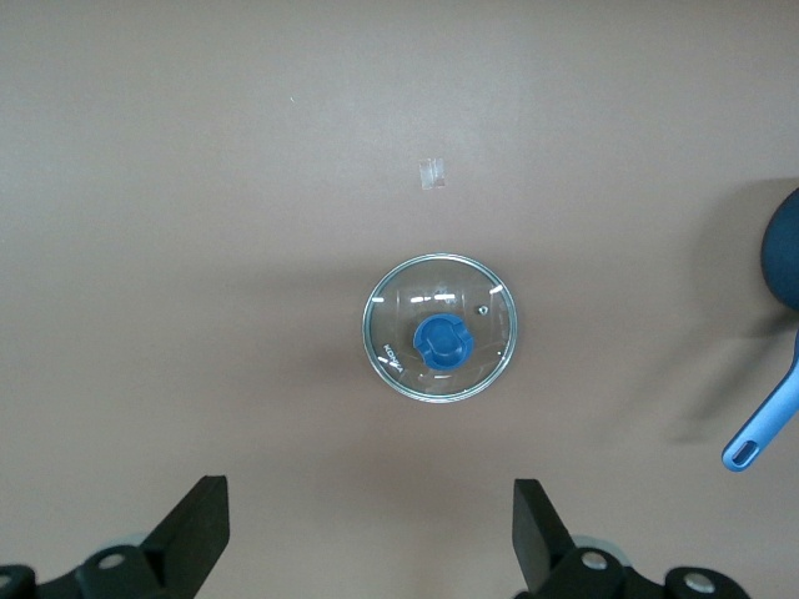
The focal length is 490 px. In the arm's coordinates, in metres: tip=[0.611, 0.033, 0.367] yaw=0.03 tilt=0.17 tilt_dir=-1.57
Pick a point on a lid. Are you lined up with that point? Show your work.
Lid: pixel (440, 315)
Where the gripper would land: (395, 273)
Error right in the image: about 0.045 m
Error up in the image: about -0.035 m
Image right, in the arm's axes = (cos(yaw), sin(yaw)) = (cos(0.03), sin(0.03)) = (1.000, 0.030)
Image up, in the arm's axes = (-sin(yaw), cos(yaw)) = (-0.030, 1.000)
Move = error right * image right + error up * image up = 0.045 * (1.000, 0.030) + (-0.035) * (-0.030, 1.000) = (0.046, -0.034) m
Goal = tip + move = (0.611, 0.033) + (0.046, -0.034) = (0.657, -0.001) m
Length of the move = sqrt(0.046^2 + (-0.034)^2) = 0.057 m
Lined up (within 0.02 m)? 0.057 >= 0.02, so no
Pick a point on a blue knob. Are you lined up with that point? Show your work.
Blue knob: pixel (442, 340)
Where the gripper would land: (395, 273)
Error right in the image: about 0.047 m
Error up in the image: about -0.059 m
Image right, in the arm's axes = (cos(yaw), sin(yaw)) = (cos(0.03), sin(0.03)) = (1.000, 0.030)
Image up, in the arm's axes = (-sin(yaw), cos(yaw)) = (-0.030, 1.000)
Move = error right * image right + error up * image up = 0.047 * (1.000, 0.030) + (-0.059) * (-0.030, 1.000) = (0.049, -0.058) m
Goal = tip + move = (0.611, 0.033) + (0.049, -0.058) = (0.660, -0.025) m
Length of the move = sqrt(0.049^2 + (-0.058)^2) = 0.076 m
Lined up (within 0.02 m)? 0.076 >= 0.02, so no
